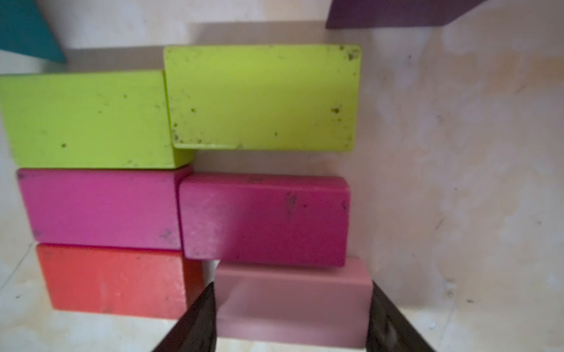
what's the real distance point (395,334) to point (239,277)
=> 5.5 centimeters
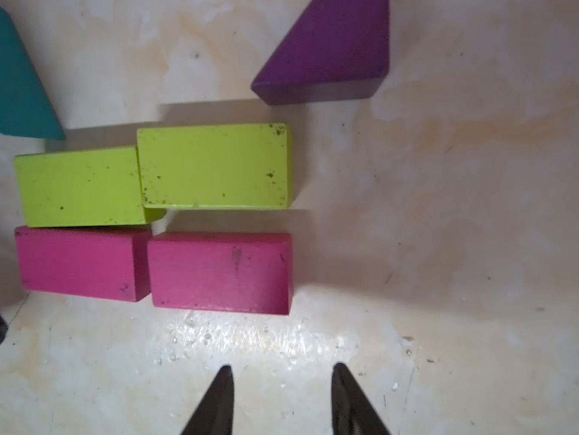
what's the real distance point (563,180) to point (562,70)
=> 3.6 centimeters
